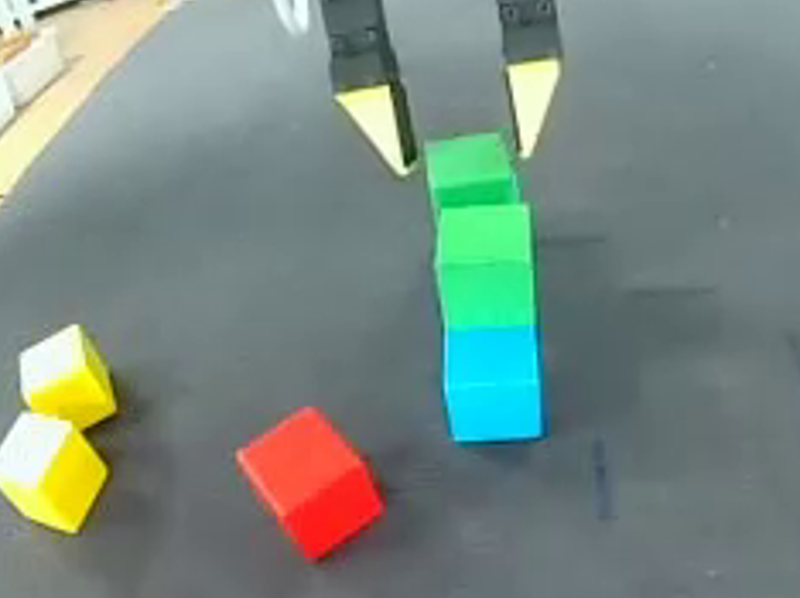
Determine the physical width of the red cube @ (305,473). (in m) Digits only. 0.031
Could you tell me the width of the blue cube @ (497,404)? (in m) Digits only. 0.029
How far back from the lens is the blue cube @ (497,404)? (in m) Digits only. 0.233
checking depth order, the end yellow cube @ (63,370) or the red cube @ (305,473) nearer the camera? red cube
